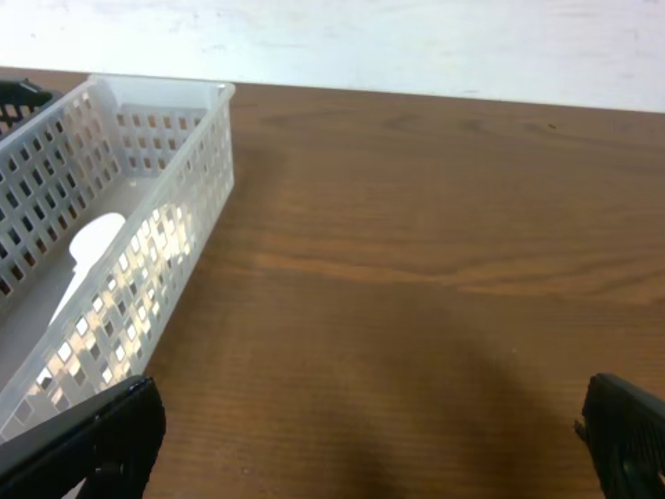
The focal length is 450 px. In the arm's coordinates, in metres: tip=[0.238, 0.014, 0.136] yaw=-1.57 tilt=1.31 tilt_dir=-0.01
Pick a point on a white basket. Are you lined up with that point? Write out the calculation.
White basket: at (162, 180)
Going straight down, the gripper lands: below the image
Offset right in the image ≈ -0.115 m
Offset up in the image ≈ 0.169 m
Image right, in the arm's axes = (cos(yaw), sin(yaw)) = (cos(-1.57), sin(-1.57)) = (0.001, -1.000)
Image up, in the arm's axes = (-sin(yaw), cos(yaw)) = (1.000, 0.001)
Move = offset right × image right + offset up × image up = -0.115 × (0.001, -1.000) + 0.169 × (1.000, 0.001) = (0.169, 0.115) m
Goal = tip + move = (0.238, 0.014) + (0.169, 0.115) = (0.407, 0.129) m
Distance to move = √(0.169² + 0.115²) = 0.204 m
Lined up (within 0.02 m)? 0.204 ≥ 0.02, so no
